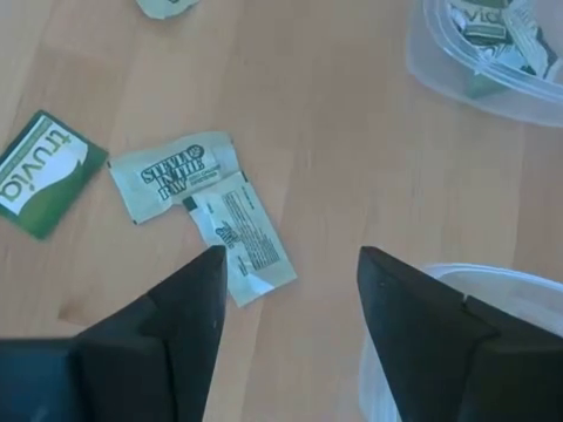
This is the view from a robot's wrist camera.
depth of the small white packet at pixel (x=225, y=209)
(in centimeters) Reply in plain English.
19.4 cm from the camera.
depth of the small green-white packet at pixel (x=29, y=186)
(in centimeters) Reply in plain English.
18.0 cm from the camera.
width of the small green-white packet at pixel (x=29, y=186) (centimeters)? Reply in plain English.
I'd say 4.0 cm.
